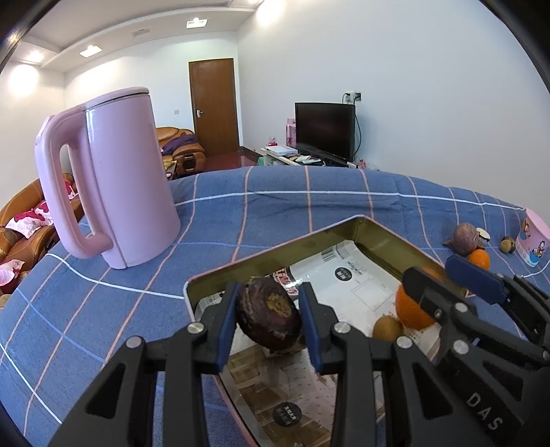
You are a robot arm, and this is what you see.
Find the depth of point (215,121).
Options: 359.3 cm | 220.3 cm
359.3 cm

I'd like the distance from the camera to the blue checked tablecloth located at (275,206).
Options: 29.4 cm | 91.3 cm | 51.8 cm
29.4 cm

Say whether the pink kettle located at (120,179) is located less than 30 cm from the camera that shot this.
Options: No | Yes
Yes

How far do you reckon point (414,219) is from point (215,121)?
Options: 201.4 cm | 418.2 cm
418.2 cm

Which has the larger distance to the camera, point (266,151) or point (90,273)?
Options: point (90,273) | point (266,151)
point (266,151)

